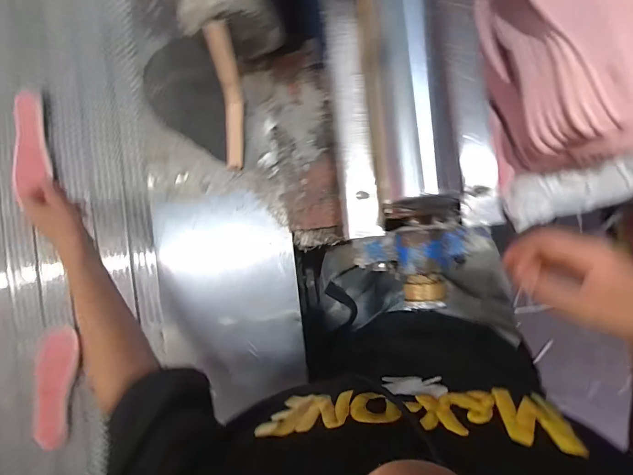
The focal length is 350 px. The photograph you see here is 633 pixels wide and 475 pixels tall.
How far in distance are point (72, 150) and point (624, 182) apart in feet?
3.080

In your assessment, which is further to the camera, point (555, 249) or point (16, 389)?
point (16, 389)

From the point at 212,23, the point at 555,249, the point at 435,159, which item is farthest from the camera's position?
the point at 212,23

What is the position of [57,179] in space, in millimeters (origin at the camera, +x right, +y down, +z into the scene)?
(-508, -114, 685)

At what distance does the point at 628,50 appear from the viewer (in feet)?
1.288

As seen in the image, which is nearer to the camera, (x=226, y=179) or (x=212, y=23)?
(x=212, y=23)

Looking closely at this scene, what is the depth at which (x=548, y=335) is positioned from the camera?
1231 millimetres

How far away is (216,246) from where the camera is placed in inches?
24.58

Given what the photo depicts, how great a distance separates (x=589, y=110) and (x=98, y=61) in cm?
80.4

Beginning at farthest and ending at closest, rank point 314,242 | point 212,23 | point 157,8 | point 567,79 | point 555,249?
point 157,8, point 314,242, point 212,23, point 567,79, point 555,249

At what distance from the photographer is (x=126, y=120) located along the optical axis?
68.4cm

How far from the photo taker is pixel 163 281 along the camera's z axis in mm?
640

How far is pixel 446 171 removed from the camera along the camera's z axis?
238 millimetres

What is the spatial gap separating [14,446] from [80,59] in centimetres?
76.3

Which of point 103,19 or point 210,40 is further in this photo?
point 103,19

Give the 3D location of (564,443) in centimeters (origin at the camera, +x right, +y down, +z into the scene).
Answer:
(17.6, 14.6, 24.9)

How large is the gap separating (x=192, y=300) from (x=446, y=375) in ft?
1.467

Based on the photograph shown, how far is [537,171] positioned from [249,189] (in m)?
0.451

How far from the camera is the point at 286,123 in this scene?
0.583 m

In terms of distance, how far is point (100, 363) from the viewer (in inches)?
26.79

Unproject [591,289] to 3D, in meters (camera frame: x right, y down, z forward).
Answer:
(0.241, 0.046, 0.306)

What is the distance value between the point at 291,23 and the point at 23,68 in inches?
22.63

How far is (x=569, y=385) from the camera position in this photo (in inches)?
46.15
